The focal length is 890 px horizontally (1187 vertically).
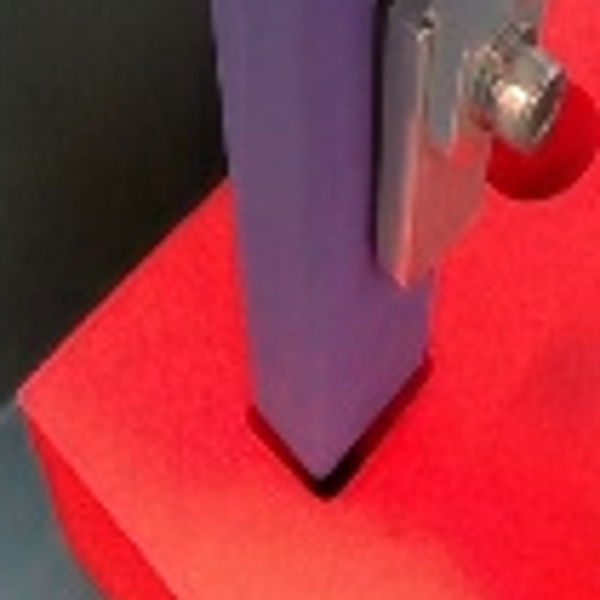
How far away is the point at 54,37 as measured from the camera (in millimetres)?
224

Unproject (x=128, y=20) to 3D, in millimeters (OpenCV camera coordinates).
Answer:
(-45, -56, 239)

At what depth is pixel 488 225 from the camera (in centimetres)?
20.4

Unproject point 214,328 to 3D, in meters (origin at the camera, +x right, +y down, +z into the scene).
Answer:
(-0.018, 0.005, 0.190)

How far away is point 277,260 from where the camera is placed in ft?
0.477

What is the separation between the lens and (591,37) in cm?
23.7

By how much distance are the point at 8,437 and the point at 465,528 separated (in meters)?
0.126

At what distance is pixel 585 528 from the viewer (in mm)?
167

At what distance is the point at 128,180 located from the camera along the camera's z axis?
251mm

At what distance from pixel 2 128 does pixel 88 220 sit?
1.28 inches

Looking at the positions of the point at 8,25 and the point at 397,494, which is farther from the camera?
the point at 8,25

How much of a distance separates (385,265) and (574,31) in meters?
0.120

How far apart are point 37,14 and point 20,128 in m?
0.021

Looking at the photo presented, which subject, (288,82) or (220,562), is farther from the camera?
(220,562)

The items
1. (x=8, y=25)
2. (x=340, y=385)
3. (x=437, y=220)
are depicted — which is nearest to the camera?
(x=437, y=220)

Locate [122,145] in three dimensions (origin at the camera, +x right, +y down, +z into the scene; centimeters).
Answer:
(-4.8, -3.2, 24.7)

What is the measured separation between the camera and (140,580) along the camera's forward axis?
17.6cm

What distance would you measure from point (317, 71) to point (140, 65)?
139 millimetres

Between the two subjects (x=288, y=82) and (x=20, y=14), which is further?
(x=20, y=14)

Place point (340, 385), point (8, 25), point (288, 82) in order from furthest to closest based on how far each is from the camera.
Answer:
point (8, 25)
point (340, 385)
point (288, 82)

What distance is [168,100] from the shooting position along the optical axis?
25.4 cm

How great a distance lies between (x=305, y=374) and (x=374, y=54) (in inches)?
1.97

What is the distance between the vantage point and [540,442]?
0.578 ft
